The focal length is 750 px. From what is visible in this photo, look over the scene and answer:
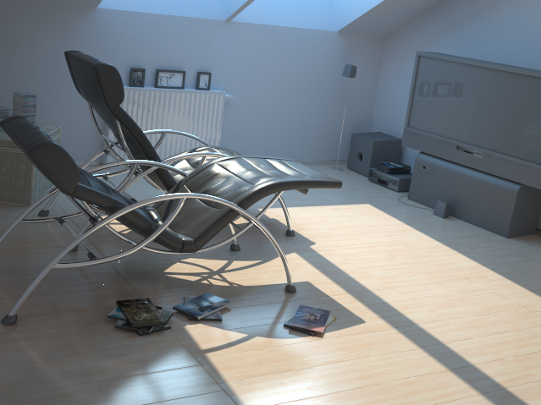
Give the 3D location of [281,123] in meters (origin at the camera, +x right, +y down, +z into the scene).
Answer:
(0.12, -0.87, 8.18)

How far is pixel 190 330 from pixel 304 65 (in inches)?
183

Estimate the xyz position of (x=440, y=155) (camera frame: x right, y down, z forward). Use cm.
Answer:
(162, -45, 714)

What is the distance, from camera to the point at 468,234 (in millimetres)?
6515

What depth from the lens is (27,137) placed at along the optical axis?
3902mm

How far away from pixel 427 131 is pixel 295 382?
416 cm

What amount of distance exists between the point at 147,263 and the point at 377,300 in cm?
151

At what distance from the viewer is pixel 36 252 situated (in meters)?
4.90

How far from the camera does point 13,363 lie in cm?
353

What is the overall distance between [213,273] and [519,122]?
10.3 ft

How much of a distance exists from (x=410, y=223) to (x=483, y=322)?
2.03 m

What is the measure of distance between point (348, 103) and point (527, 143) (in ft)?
8.56

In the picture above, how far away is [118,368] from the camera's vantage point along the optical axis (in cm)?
361

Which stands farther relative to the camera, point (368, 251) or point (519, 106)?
point (519, 106)

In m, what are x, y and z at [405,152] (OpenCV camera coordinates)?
(1.51, -0.56, 8.33)

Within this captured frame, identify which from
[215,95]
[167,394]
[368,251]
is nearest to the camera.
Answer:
[167,394]

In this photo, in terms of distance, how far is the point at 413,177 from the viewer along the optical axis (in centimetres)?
740

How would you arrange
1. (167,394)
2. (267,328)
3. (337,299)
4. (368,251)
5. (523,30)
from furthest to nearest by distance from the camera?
(523,30)
(368,251)
(337,299)
(267,328)
(167,394)

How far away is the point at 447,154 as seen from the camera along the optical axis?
279 inches

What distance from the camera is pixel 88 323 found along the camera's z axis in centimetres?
402

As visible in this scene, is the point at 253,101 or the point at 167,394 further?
the point at 253,101

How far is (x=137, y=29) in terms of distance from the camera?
23.1ft

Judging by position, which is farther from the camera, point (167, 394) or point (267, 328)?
point (267, 328)
